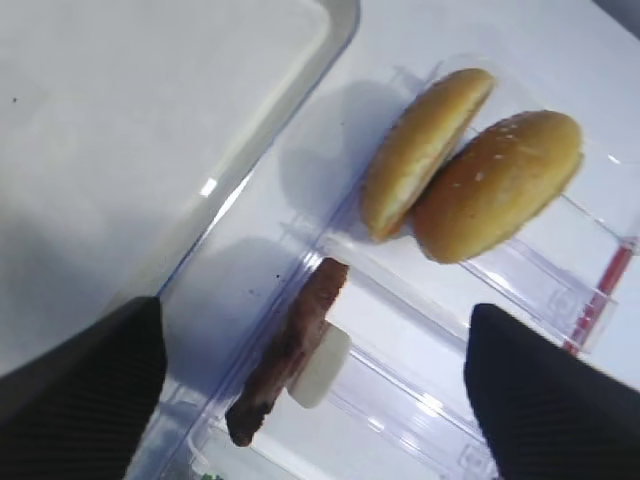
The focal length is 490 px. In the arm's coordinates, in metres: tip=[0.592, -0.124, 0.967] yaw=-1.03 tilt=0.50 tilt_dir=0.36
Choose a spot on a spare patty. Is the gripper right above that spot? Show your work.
Spare patty: at (291, 350)
Going straight down, the gripper lands at: (301, 307)
Offset right in the image ≈ -0.004 m
Offset up in the image ≈ -0.016 m
Image right, in the arm's axes = (cos(yaw), sin(yaw)) = (cos(-1.03), sin(-1.03)) = (0.515, -0.857)
Image up, in the arm's axes = (-sin(yaw), cos(yaw)) = (0.857, 0.515)
Move = offset right × image right + offset up × image up = -0.004 × (0.515, -0.857) + (-0.016) × (0.857, 0.515) = (-0.016, -0.005) m
New position = tip + move = (0.592, -0.124) + (-0.016, -0.005) = (0.576, -0.129) m
Length of the move = √((-0.016)² + (-0.005)²) = 0.017 m
Lined up (within 0.02 m)? 0.017 < 0.02, so yes
